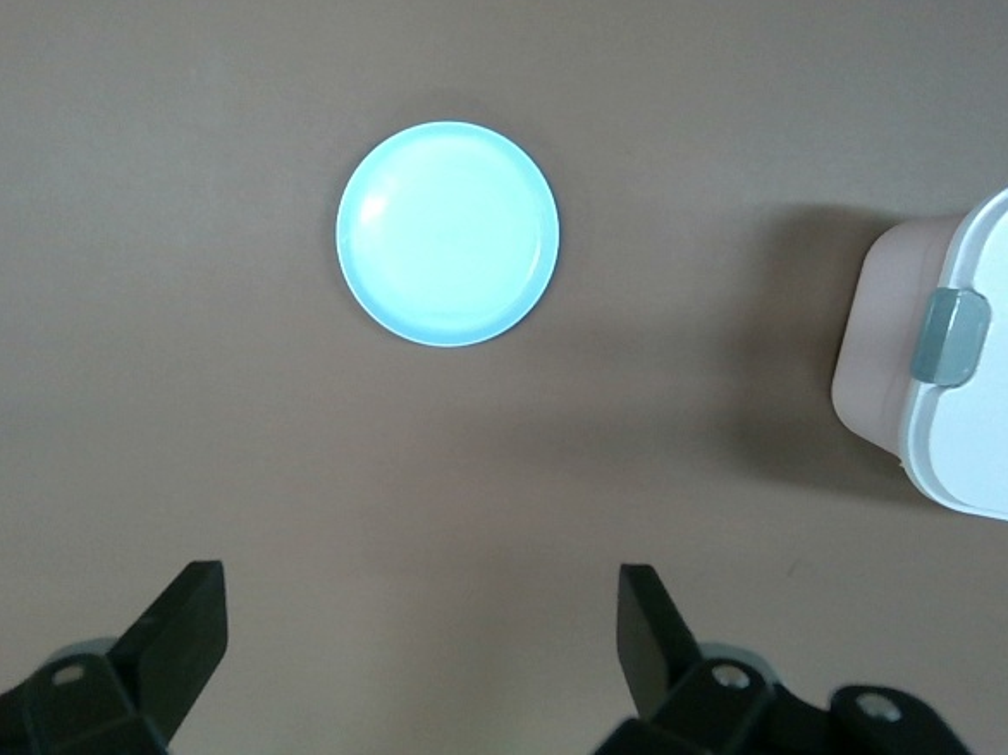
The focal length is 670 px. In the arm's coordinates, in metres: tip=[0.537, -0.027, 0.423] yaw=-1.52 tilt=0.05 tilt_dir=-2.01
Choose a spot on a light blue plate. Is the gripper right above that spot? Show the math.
Light blue plate: at (448, 234)
Where the gripper would land: (429, 365)
Error right in the image: about 0.019 m
Error up in the image: about 0.114 m
Image right, in the arm's axes = (cos(yaw), sin(yaw)) = (cos(-1.52), sin(-1.52)) = (0.051, -0.999)
Image up, in the arm's axes = (-sin(yaw), cos(yaw)) = (0.999, 0.051)
Move = error right * image right + error up * image up = 0.019 * (0.051, -0.999) + 0.114 * (0.999, 0.051) = (0.115, -0.013) m
Goal = tip + move = (0.537, -0.027) + (0.115, -0.013) = (0.652, -0.040) m
Distance to move = sqrt(0.115^2 + (-0.013)^2) = 0.116 m
Lined up (within 0.02 m)? 0.116 >= 0.02, so no
